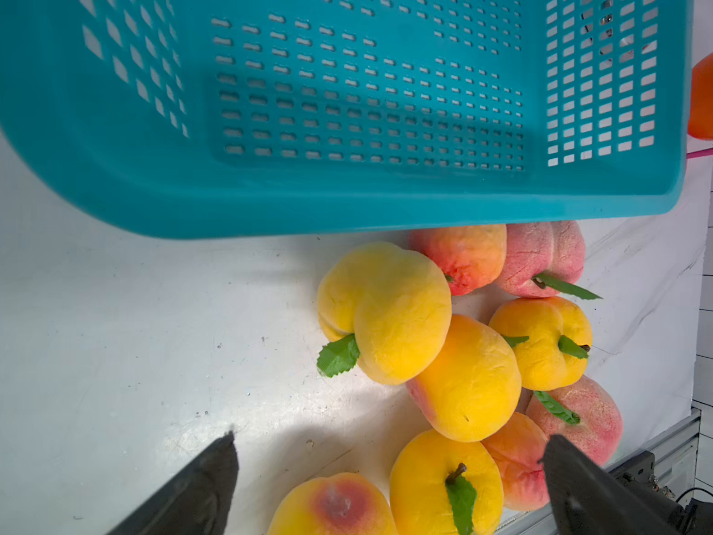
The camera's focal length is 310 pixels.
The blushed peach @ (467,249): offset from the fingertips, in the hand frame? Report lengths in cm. right 5 cm, then up 2 cm, then forward 11 cm
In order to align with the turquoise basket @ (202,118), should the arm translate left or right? left
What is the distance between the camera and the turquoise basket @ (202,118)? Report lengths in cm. around 16 cm
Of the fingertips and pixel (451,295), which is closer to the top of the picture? pixel (451,295)
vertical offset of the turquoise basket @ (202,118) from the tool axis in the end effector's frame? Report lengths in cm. up 8 cm
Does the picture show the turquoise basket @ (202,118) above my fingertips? yes
